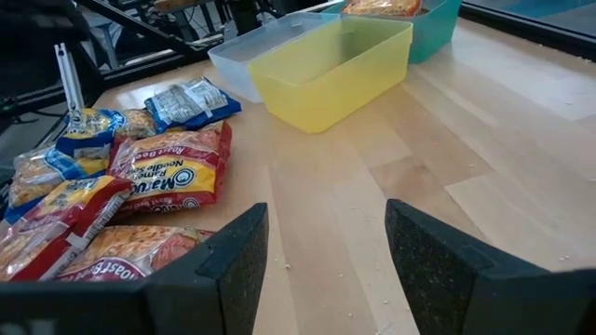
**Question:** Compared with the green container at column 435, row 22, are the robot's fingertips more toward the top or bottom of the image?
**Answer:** bottom

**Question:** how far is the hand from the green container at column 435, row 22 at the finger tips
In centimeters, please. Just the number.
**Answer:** 41.5

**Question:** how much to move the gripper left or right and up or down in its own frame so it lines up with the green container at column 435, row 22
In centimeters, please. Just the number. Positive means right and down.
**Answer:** 17.9, -9.7

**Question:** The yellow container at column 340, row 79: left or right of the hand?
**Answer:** right

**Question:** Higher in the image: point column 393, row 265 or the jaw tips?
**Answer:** the jaw tips

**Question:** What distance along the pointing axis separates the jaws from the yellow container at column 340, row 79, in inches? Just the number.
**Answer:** 9.6

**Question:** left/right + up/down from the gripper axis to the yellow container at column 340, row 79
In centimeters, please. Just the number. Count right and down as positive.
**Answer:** 3.5, -3.0

